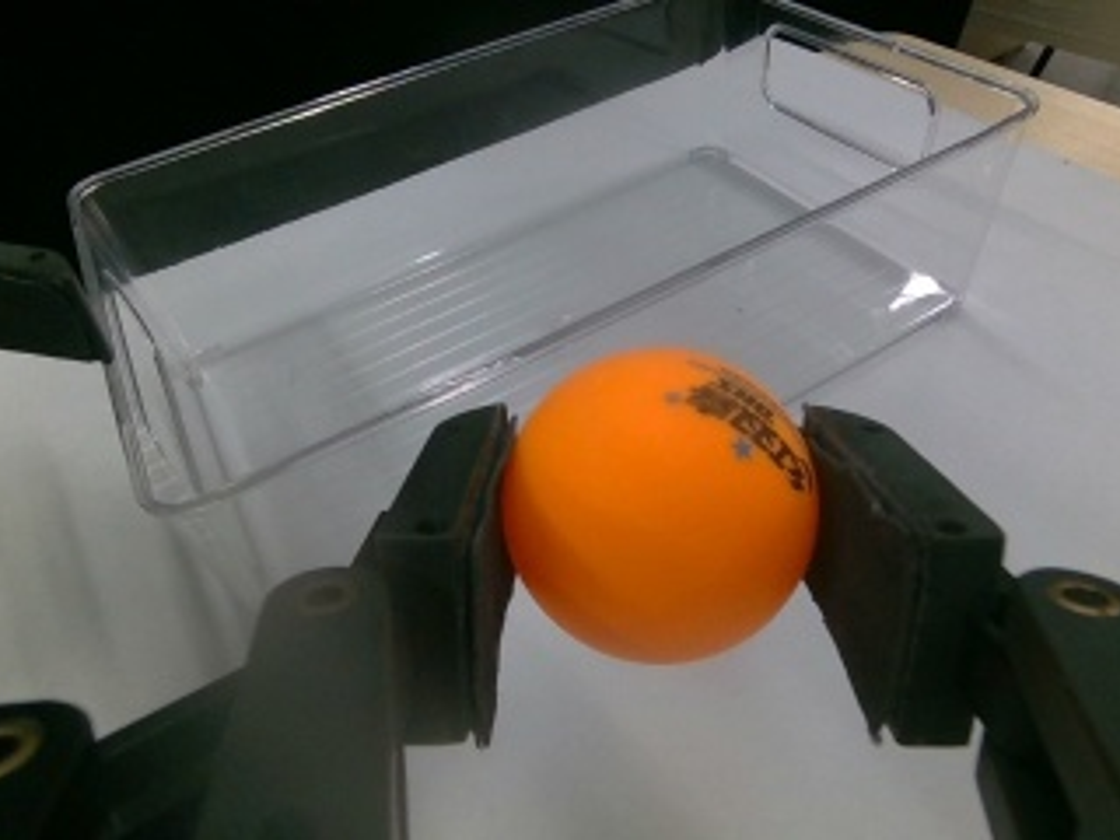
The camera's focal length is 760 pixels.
Pushing the orange ball to the box at (698, 173) moves it, in depth from the camera, farther
The answer for where the box at (698, 173) is vertically in the image relative to the orange ball is up.
